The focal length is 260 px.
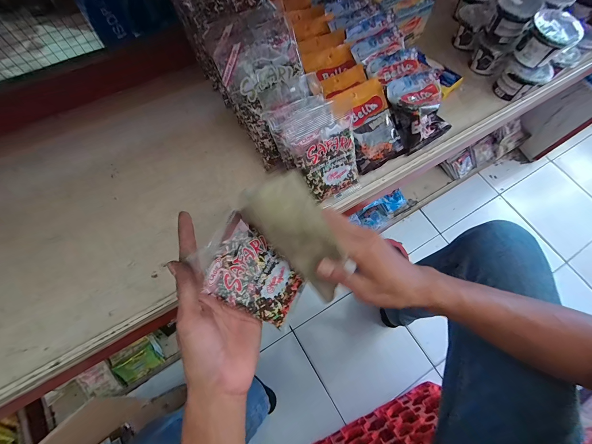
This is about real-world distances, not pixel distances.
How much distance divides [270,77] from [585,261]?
56.74 inches

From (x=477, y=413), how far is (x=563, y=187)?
1.119 meters

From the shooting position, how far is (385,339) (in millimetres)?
836

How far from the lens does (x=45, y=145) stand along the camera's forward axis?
1.396 ft

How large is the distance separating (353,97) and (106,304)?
1.428 ft

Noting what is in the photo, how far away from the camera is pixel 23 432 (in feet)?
2.056

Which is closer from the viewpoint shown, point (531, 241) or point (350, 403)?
point (531, 241)

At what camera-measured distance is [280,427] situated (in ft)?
3.211

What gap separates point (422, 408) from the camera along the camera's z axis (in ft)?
2.042

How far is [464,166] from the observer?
899 millimetres

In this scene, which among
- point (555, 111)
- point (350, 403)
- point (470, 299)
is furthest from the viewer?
point (555, 111)

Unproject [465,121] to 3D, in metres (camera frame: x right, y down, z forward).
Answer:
(0.295, -0.175, 0.455)

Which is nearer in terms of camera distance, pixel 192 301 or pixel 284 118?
pixel 192 301

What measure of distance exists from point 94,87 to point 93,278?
0.372 meters

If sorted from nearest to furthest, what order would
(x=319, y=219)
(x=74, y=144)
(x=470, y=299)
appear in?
(x=319, y=219) → (x=470, y=299) → (x=74, y=144)

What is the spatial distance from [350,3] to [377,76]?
0.486 feet

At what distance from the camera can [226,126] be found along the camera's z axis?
0.432 meters

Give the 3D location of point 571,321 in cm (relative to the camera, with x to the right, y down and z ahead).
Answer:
(29.6, 10.7, 28.2)

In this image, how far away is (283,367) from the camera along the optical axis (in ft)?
3.564

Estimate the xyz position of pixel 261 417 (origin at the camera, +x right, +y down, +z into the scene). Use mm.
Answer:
(-75, 423, 567)

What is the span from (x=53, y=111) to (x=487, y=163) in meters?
1.261

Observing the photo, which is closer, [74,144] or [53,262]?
[53,262]

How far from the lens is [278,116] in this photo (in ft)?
1.162
